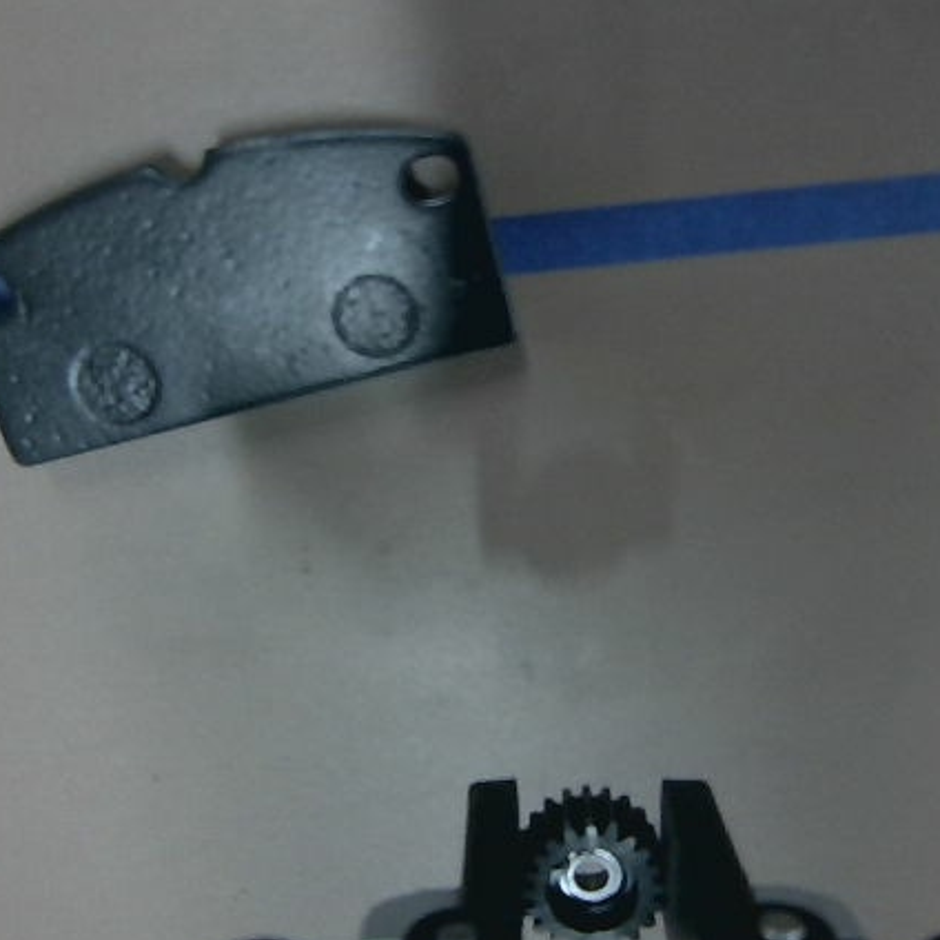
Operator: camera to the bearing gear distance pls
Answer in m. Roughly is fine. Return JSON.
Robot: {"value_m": 0.15}
